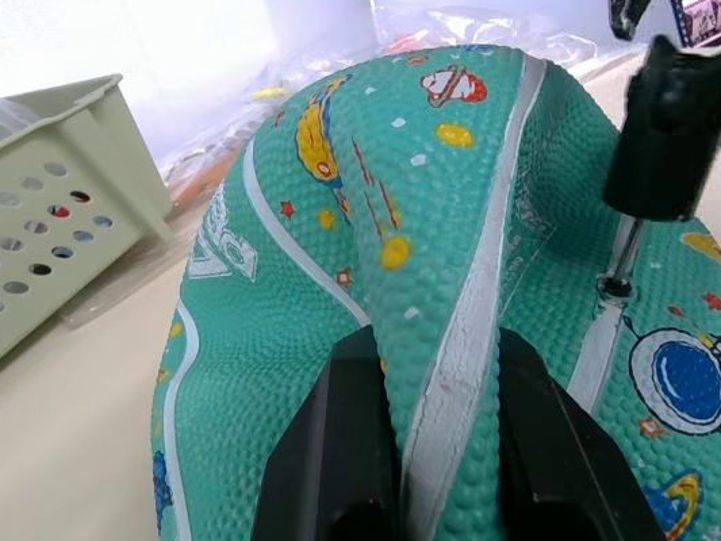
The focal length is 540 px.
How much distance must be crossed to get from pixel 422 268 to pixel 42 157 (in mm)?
342

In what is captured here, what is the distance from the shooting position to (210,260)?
0.15 metres

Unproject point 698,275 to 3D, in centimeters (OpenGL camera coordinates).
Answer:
(7.8, -0.1, -12.1)

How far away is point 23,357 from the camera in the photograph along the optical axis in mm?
340

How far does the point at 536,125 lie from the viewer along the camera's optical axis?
0.332 feet

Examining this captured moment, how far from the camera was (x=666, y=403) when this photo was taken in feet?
0.32

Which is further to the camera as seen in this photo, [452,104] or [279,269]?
[279,269]

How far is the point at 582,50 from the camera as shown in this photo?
0.57 m

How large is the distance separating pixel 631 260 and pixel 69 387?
1.002ft

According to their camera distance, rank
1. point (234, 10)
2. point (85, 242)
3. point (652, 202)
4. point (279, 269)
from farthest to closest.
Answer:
point (234, 10) → point (85, 242) → point (279, 269) → point (652, 202)

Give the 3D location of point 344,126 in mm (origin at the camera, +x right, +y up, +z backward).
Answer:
(-3, 26, -98)

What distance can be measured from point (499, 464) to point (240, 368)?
0.08 meters

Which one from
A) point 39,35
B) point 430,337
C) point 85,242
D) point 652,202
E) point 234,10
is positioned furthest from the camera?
point 234,10

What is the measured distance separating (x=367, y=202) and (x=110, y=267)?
1.218 ft

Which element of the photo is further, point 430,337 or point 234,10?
point 234,10

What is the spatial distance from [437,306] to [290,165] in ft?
0.21

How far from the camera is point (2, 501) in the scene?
0.24 m

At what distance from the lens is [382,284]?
0.07m

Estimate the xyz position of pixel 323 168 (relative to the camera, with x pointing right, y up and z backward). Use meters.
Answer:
(-0.008, 0.022, -0.114)

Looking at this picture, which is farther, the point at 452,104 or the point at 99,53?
the point at 99,53

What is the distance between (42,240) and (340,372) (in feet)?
1.11

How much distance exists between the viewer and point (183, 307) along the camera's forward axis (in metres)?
0.16

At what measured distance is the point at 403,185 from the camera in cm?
8.1
